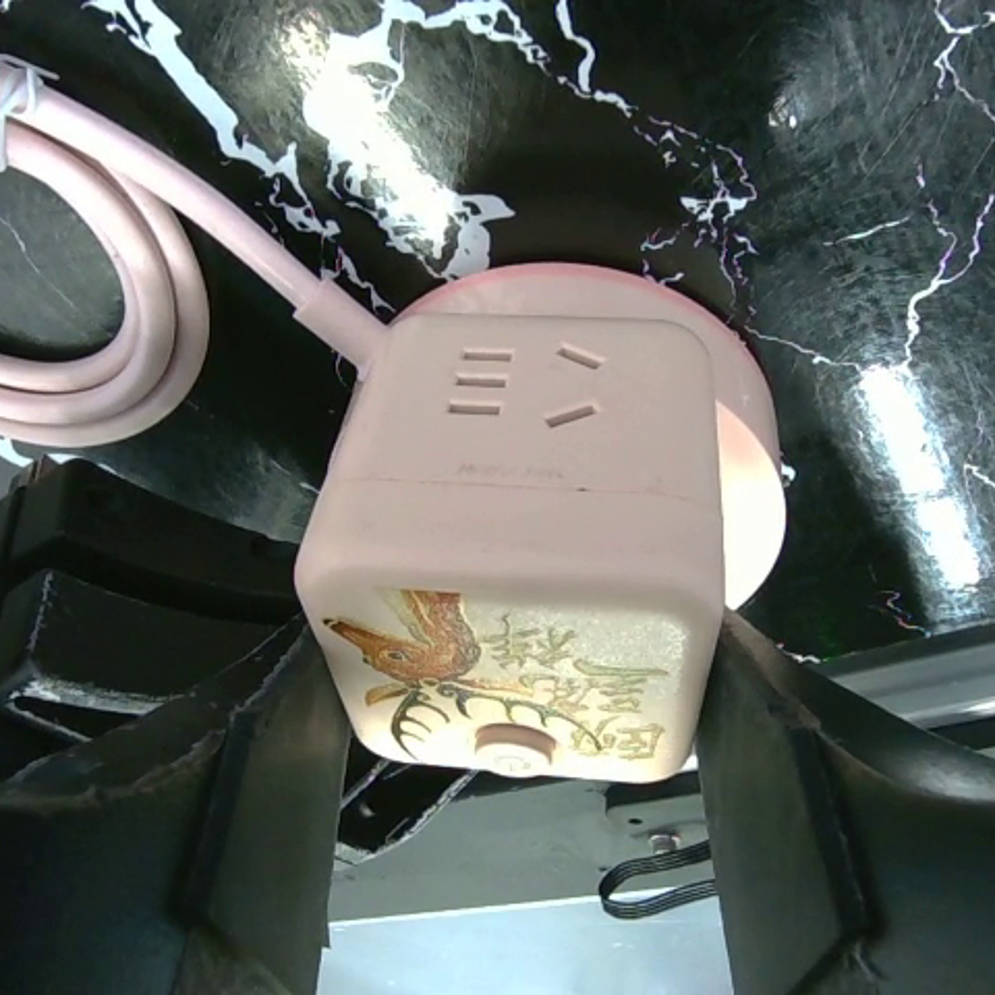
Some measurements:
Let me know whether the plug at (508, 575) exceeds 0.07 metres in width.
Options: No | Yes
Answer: No
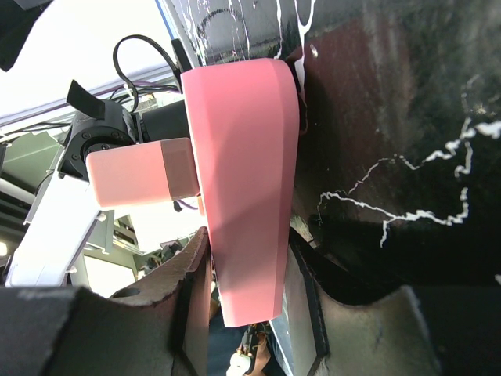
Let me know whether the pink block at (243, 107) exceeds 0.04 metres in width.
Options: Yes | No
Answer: No
